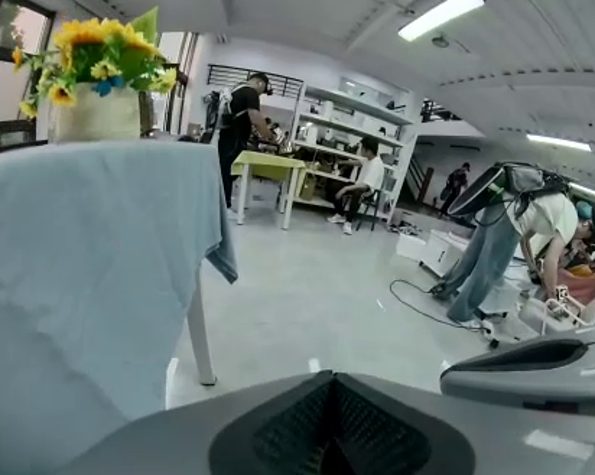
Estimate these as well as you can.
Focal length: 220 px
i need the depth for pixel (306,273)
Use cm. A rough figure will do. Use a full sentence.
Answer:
Pixel (306,273) has a depth from the camera of 161 cm.
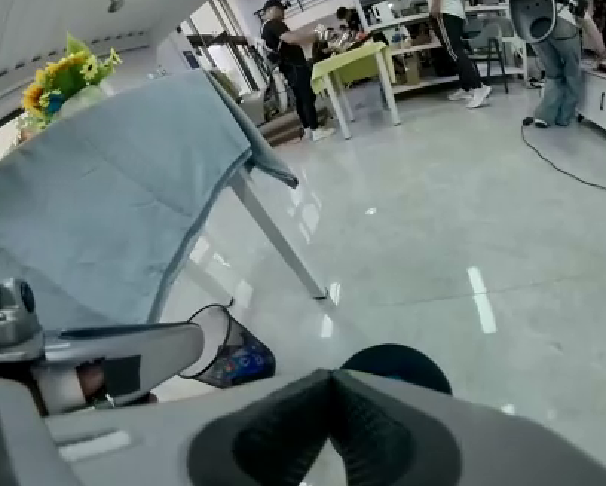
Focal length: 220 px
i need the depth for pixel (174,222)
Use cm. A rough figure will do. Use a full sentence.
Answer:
Pixel (174,222) has a depth from the camera of 32 cm.
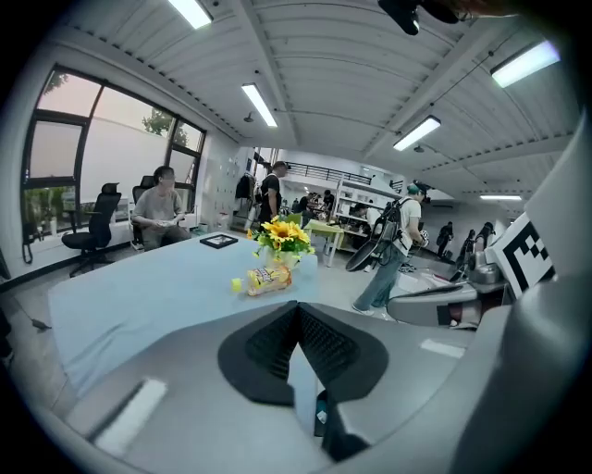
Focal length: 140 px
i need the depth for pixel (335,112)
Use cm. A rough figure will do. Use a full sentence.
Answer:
Pixel (335,112) has a depth from the camera of 205 cm.
